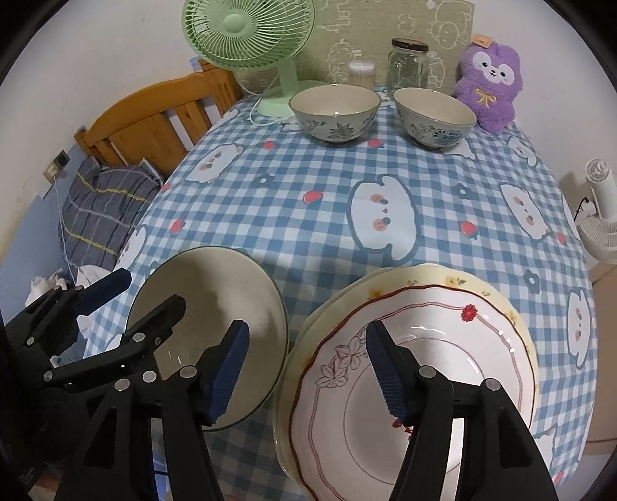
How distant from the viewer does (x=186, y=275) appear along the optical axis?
167 mm

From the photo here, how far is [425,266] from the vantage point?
0.166 metres

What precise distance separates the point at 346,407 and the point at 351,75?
0.533 meters

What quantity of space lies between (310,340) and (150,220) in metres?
0.298

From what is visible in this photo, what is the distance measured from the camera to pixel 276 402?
13.3 cm

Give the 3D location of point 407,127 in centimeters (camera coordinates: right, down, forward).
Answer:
(14.1, -19.3, 27.2)

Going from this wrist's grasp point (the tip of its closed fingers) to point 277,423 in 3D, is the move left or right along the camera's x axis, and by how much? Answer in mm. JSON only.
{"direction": "left", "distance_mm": 20}

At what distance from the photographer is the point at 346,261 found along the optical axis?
0.223 metres

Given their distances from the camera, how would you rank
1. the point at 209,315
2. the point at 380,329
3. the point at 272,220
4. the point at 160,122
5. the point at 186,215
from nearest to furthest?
the point at 380,329, the point at 209,315, the point at 272,220, the point at 186,215, the point at 160,122

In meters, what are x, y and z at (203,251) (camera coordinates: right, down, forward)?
(-0.076, -0.010, 0.163)

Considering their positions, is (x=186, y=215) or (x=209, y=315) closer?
(x=209, y=315)

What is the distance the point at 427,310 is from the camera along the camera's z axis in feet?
0.482

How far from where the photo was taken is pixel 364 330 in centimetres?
14.6

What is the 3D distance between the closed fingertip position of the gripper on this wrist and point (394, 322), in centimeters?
6.0

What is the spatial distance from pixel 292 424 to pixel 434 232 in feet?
0.727

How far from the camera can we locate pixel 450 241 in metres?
0.219

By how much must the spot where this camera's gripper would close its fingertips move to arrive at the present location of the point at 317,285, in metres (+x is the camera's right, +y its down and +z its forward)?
(0.008, -0.018, 0.087)

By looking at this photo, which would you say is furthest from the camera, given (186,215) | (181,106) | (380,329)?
(181,106)

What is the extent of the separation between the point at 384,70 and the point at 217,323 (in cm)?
57.6

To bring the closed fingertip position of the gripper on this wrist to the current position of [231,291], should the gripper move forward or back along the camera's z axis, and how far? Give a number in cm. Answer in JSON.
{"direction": "forward", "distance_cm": 3.9}

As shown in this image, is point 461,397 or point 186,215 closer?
point 461,397

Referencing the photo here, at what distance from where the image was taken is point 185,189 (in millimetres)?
313

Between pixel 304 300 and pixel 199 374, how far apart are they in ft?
0.472

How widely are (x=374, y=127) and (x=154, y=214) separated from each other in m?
0.371

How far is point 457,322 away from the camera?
14.3 cm

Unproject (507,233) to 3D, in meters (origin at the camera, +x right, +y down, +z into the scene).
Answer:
(0.244, -0.038, 0.210)

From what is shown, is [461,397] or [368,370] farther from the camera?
[368,370]
